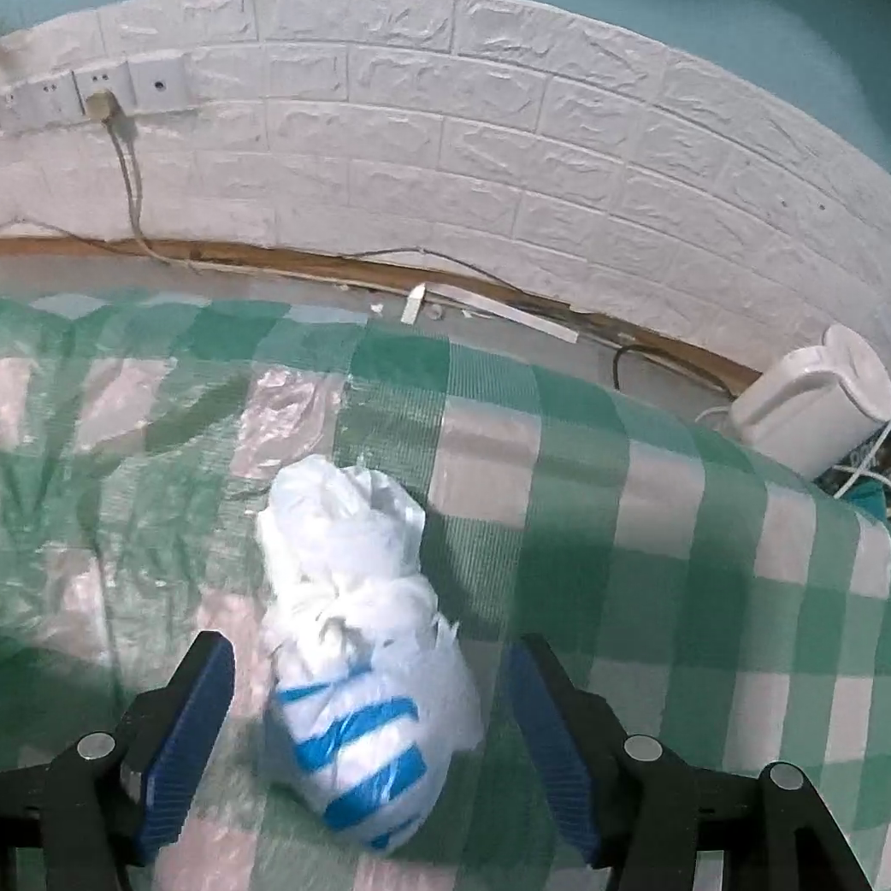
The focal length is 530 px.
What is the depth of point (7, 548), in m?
0.148
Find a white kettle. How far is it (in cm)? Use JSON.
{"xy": [810, 429], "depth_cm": 41.7}
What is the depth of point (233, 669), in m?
0.115
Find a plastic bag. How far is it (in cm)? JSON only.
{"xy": [373, 704], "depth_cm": 10.3}
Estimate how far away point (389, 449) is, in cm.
15.5
